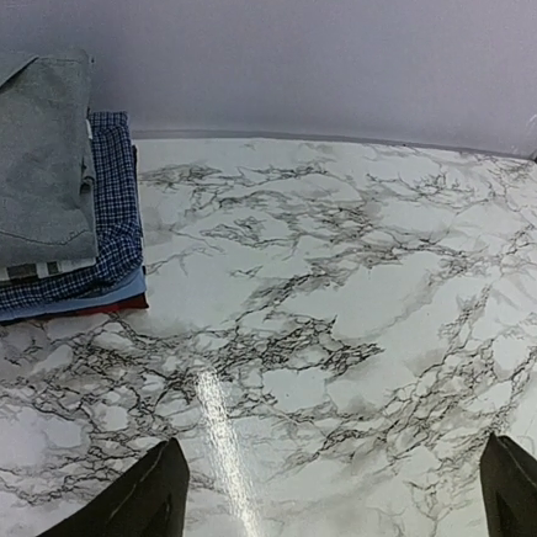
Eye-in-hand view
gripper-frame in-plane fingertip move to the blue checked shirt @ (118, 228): left 0.178m; down 0.029m
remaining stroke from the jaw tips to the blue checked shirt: 0.232m
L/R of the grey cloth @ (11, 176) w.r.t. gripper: left
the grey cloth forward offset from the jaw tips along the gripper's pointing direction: 0.164m
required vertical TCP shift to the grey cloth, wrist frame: up 0.039m
